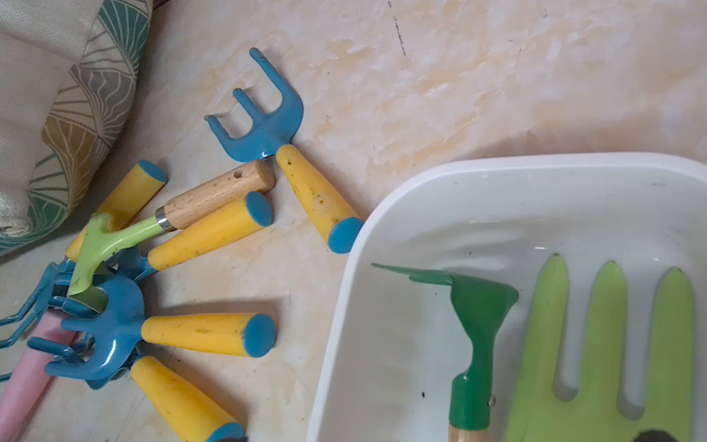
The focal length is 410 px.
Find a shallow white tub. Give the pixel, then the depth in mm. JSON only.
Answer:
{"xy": [356, 318], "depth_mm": 185}

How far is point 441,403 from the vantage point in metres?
0.203

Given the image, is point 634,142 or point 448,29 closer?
point 634,142

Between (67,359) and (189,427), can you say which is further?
(67,359)

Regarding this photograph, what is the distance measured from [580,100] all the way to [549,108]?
0.019 metres

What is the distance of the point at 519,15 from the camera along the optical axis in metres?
0.274

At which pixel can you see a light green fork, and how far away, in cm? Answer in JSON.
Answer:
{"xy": [601, 394], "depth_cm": 15.9}

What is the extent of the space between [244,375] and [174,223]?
126 mm

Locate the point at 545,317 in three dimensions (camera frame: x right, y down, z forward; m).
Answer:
(0.094, 0.044, 0.183)

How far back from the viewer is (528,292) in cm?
19.7

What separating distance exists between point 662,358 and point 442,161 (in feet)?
0.533

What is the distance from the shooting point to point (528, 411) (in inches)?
6.69

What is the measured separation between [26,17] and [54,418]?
0.303 meters

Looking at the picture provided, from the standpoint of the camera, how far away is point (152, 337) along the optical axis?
317 millimetres

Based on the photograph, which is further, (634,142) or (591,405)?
(634,142)

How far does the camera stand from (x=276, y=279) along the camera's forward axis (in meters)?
0.306

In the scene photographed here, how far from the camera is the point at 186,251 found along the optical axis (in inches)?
13.40

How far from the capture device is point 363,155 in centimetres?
30.3

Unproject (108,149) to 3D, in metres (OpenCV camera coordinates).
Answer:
(-0.229, -0.063, 0.452)
